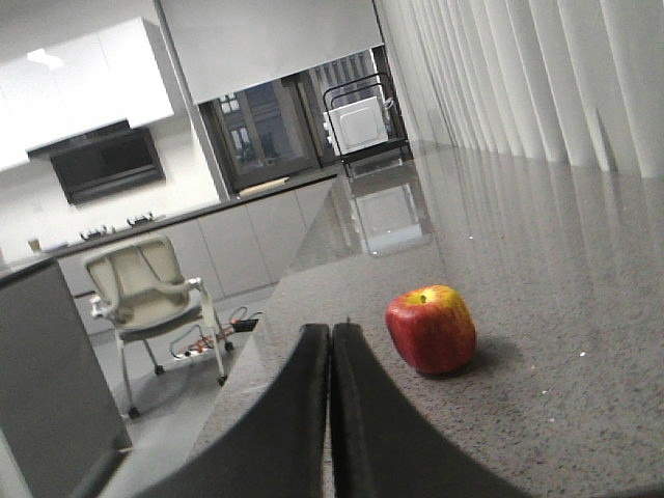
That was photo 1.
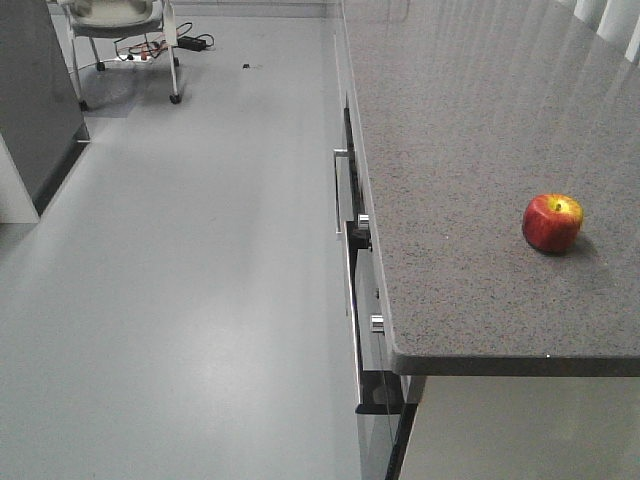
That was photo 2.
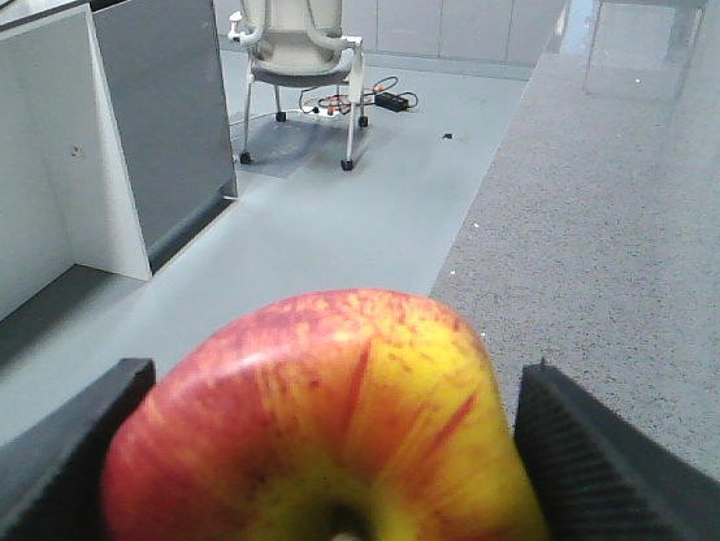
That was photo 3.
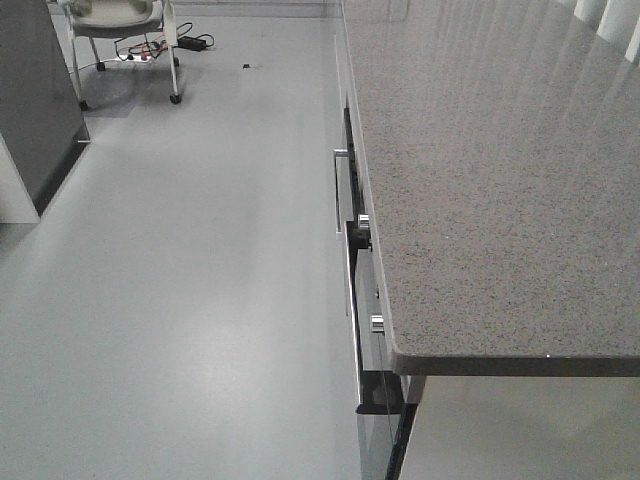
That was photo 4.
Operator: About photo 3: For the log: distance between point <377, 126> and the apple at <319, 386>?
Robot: 328 centimetres.
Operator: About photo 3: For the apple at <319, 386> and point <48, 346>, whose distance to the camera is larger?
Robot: Point <48, 346>.
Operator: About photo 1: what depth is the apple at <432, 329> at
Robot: 40 centimetres.
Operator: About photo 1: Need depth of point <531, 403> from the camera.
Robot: 35 centimetres.
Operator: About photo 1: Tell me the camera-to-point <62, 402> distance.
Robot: 202 centimetres.
